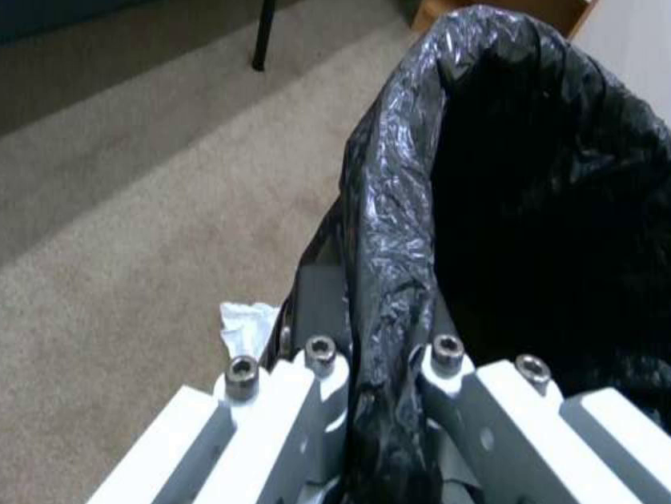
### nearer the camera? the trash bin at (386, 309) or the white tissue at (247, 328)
Between the trash bin at (386, 309) and the white tissue at (247, 328), the one more in the foreground is the trash bin.

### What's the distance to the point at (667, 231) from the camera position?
The z-distance from the camera to the point at (667, 231) is 204mm.

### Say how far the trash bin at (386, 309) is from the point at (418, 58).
The actual distance between the trash bin at (386, 309) and the point at (418, 58) is close to 67mm.

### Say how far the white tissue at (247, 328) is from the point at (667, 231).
Straight-line distance, the white tissue at (247, 328) to the point at (667, 231): 434mm.

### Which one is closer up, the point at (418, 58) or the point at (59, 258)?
When the point at (418, 58) and the point at (59, 258) are compared by distance to the camera, the closer is the point at (418, 58).

